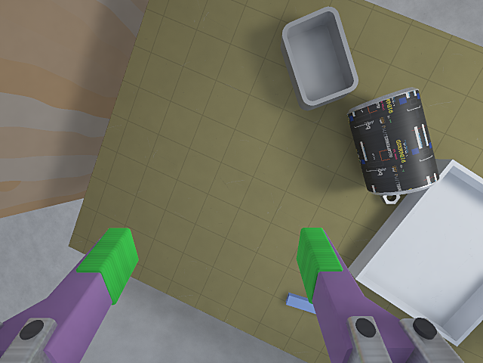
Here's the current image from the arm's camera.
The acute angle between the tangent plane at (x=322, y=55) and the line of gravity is 90 deg.
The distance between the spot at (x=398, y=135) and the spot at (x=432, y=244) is 18.6 cm.
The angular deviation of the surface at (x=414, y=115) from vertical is 70 deg.
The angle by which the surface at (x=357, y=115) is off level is 68 deg.
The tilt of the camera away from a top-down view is 9 deg.
